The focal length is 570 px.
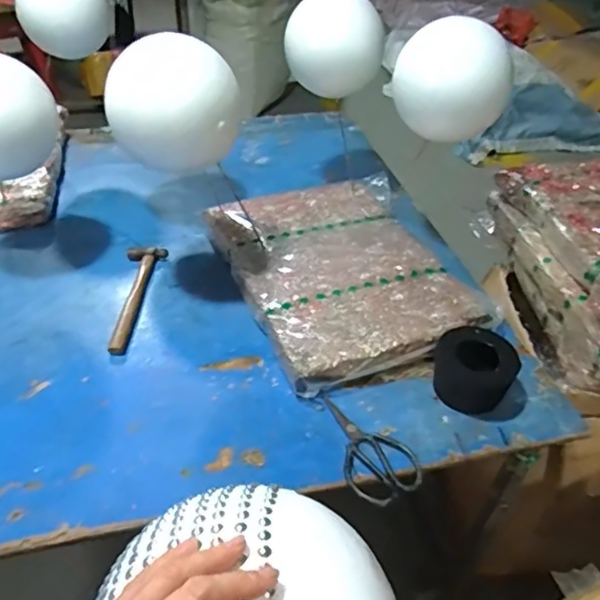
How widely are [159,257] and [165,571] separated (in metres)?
0.892

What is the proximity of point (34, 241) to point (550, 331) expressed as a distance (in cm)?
103.0

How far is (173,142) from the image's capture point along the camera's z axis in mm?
820

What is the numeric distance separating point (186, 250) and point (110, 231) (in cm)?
17.4

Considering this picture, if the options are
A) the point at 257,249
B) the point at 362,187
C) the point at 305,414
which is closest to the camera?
the point at 305,414

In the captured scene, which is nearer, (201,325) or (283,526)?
(283,526)

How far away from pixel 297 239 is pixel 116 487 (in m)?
0.559

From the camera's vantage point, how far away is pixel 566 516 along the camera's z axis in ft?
4.150

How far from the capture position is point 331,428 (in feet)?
2.637

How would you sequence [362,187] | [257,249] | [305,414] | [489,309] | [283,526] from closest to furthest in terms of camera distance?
[283,526] → [305,414] → [489,309] → [257,249] → [362,187]

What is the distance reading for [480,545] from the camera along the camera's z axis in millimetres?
1077

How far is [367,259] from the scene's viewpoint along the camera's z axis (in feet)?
3.398

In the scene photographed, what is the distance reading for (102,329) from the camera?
38.00 inches

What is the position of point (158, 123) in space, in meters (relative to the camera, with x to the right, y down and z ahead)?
(-0.201, -0.250, 0.800)

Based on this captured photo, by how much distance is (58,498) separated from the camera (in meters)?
0.714

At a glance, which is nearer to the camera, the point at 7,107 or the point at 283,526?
the point at 283,526

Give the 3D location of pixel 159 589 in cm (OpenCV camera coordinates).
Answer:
(-7.0, 14.3, 27.9)

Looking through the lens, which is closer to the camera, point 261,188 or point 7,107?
point 7,107

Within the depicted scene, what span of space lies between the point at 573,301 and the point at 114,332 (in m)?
0.779

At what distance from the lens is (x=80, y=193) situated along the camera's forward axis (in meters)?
1.322

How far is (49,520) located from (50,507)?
1.9cm

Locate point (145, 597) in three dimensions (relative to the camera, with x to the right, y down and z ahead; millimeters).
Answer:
(-76, 146, 278)

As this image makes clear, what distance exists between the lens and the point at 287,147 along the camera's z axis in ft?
5.209
